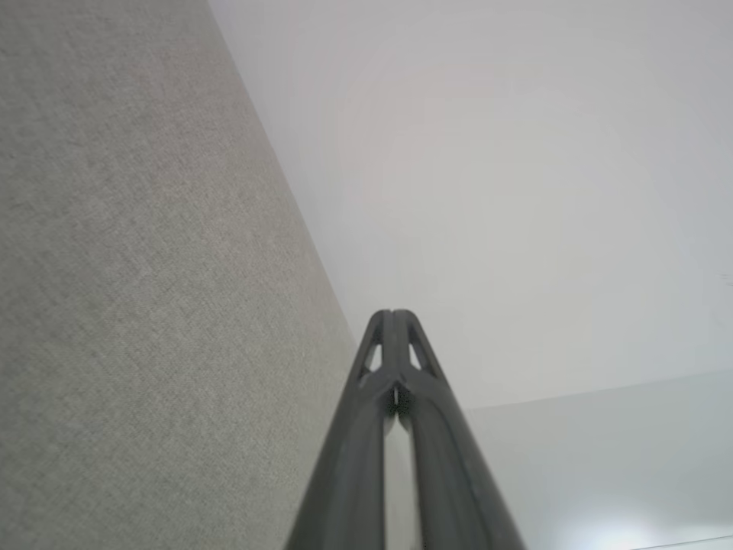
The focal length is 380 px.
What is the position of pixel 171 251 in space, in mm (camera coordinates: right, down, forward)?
(-108, -13, 213)

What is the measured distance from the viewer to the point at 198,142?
26.0 centimetres

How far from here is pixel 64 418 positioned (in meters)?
0.148

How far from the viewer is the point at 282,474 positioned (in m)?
0.268

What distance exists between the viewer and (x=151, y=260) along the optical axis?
0.198 meters

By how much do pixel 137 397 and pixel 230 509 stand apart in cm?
9.1

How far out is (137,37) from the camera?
0.225m

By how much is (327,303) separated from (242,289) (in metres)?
0.162

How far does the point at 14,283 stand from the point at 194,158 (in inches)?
5.47

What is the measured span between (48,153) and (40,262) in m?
0.048

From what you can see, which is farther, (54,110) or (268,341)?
(268,341)

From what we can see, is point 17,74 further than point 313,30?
No

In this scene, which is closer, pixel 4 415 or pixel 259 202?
pixel 4 415

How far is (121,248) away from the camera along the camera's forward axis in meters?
0.183

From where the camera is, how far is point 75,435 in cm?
15.0

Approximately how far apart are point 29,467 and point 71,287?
6.7cm

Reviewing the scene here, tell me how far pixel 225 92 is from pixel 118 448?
0.277 m

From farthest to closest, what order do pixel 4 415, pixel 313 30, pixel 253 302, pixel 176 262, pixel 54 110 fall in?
pixel 313 30
pixel 253 302
pixel 176 262
pixel 54 110
pixel 4 415

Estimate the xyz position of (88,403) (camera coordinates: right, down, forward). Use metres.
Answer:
(-0.113, 0.052, 0.157)

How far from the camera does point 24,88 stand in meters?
0.153

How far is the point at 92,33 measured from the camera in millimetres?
193

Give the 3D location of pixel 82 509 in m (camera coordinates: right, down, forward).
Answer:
(-0.111, 0.092, 0.149)

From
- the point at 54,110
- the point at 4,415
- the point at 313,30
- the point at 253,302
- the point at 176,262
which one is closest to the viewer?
the point at 4,415
